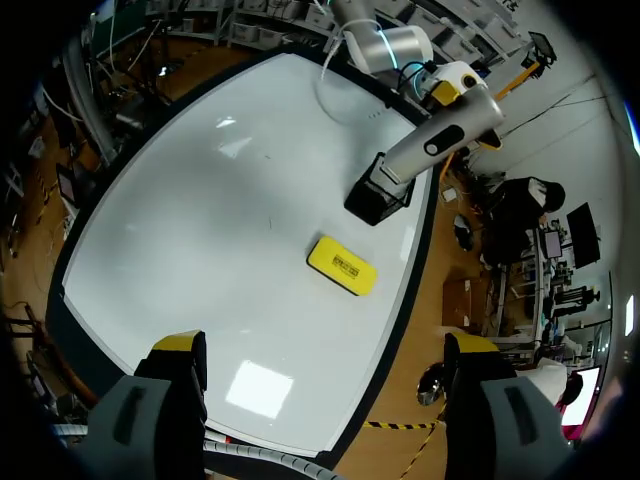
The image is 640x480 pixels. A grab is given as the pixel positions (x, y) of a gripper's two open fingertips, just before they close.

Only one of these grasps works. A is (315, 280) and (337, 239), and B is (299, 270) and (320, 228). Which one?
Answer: A

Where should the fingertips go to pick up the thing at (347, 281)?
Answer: [[323, 288], [355, 250]]

